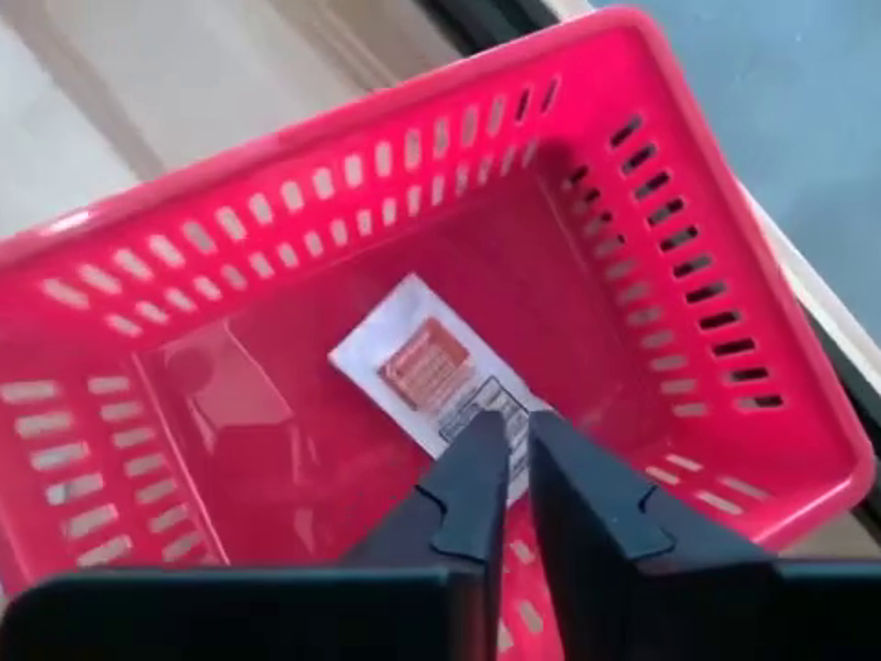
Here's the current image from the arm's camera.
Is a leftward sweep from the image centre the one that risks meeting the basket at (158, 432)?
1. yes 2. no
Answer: 1.
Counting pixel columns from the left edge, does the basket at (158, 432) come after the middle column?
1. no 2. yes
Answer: 1.
